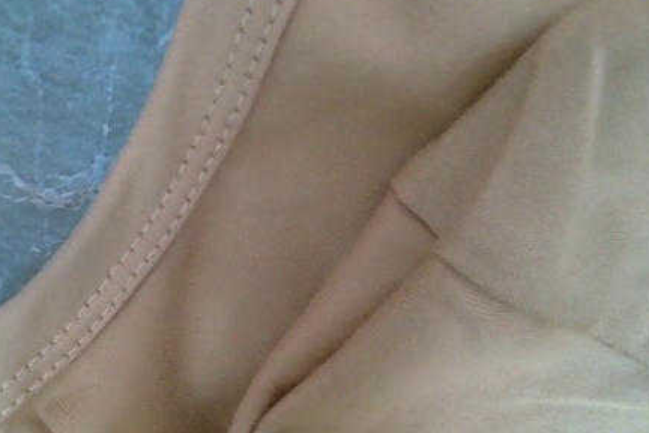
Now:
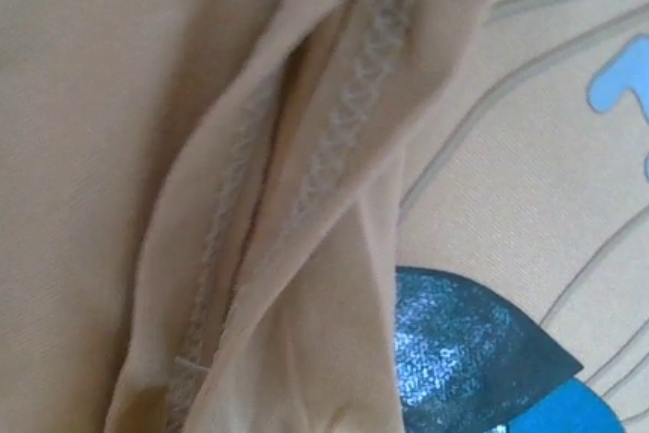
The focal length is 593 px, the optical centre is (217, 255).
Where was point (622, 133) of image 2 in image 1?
out of view
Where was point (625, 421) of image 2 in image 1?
out of view
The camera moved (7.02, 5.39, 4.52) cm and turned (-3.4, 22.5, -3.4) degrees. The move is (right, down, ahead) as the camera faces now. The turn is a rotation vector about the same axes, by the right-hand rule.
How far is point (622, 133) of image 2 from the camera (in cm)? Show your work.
Same point in image 1: out of view, so can't triangulate
Estimated depth ≈ 10.1 cm
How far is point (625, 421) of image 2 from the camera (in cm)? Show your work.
Same point in image 1: out of view, so can't triangulate
Estimated depth ≈ 13.3 cm
